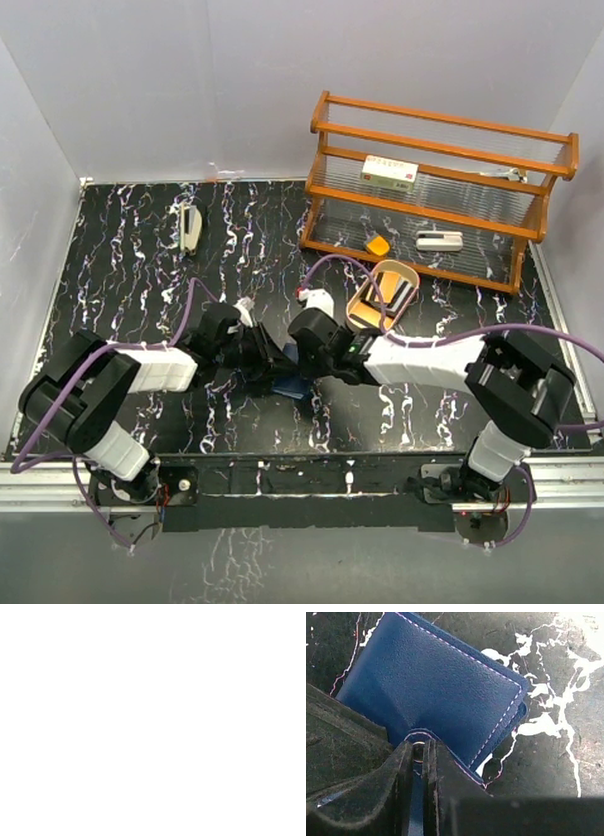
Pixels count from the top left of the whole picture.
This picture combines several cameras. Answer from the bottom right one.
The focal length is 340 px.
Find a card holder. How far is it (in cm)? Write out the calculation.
Position in the image: (437, 682)
Opposite edges: (361, 652), (503, 738)
Apparent size = √((503 - 361)² + (738 - 652)²) = 166 px
True size ≈ 7.4 cm
Depth = focal length × true size / apparent size = 340 × 7.4 / 166 = 15.2 cm
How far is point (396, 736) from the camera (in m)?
0.156
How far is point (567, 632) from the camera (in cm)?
14.5
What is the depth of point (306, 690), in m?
0.124
